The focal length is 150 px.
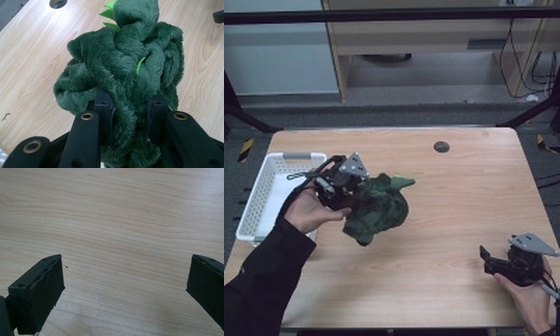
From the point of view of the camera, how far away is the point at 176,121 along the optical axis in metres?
0.067

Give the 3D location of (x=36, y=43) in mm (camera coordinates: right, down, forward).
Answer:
(-177, -94, 349)

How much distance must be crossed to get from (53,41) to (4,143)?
0.229 metres

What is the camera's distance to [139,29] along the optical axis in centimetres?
8.1

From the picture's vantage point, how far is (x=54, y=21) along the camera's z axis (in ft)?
1.208

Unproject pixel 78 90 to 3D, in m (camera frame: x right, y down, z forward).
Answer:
(-0.023, 0.005, 0.105)

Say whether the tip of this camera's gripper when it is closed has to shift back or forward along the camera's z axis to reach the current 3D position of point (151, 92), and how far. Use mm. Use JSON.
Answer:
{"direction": "back", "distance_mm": 29}

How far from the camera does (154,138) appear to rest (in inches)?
3.15

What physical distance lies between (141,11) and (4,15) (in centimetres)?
149.1

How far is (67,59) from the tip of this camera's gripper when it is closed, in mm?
242

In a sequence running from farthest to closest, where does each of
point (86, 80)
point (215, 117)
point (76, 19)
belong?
1. point (76, 19)
2. point (215, 117)
3. point (86, 80)

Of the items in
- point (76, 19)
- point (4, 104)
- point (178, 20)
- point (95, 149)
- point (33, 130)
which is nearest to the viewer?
point (95, 149)

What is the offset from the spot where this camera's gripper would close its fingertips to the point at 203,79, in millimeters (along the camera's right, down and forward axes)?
(161, -16, 166)

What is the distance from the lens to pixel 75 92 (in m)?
0.107

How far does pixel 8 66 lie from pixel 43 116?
0.503 ft

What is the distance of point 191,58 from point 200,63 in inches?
0.73

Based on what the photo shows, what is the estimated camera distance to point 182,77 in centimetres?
28.4

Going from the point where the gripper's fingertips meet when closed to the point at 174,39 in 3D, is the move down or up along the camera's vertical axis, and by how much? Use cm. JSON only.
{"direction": "up", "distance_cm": 3.7}

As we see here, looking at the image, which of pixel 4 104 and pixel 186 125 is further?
pixel 4 104

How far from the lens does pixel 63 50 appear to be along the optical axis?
0.335 meters

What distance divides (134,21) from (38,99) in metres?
0.274

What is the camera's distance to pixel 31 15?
1.259ft

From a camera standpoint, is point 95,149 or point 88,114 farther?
point 88,114

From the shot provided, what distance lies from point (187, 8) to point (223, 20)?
9.1cm

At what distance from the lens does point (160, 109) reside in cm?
7.6

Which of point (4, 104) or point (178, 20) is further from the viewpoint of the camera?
point (178, 20)

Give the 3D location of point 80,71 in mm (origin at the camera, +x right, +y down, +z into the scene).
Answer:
(-20, -8, 97)
